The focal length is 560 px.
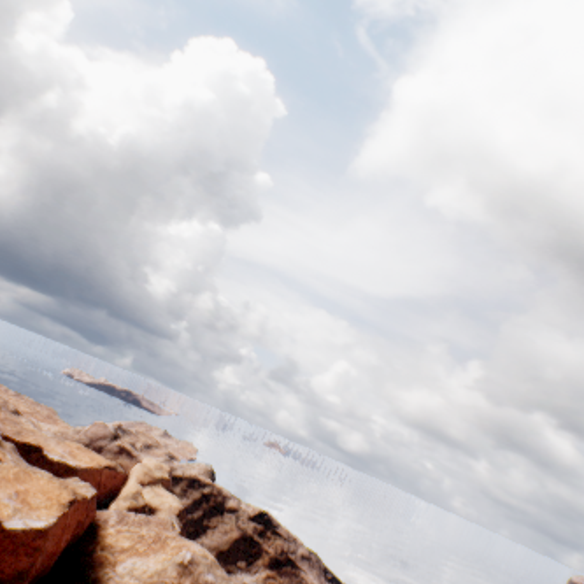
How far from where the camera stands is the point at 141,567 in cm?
5753

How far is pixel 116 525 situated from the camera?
209 ft

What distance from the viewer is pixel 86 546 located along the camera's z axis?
195 feet

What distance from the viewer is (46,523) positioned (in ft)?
137

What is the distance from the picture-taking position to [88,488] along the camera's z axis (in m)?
58.1

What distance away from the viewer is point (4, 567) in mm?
39999

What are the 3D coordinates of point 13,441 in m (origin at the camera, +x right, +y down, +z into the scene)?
(-34.32, 18.07, 66.57)

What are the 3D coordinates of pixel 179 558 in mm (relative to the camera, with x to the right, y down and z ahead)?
(-11644, 26468, 57102)

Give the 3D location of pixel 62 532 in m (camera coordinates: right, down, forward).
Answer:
(-18.94, 19.41, 45.28)

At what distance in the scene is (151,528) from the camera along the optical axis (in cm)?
6391

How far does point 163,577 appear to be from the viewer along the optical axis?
55.8 meters

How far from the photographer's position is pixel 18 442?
6695cm
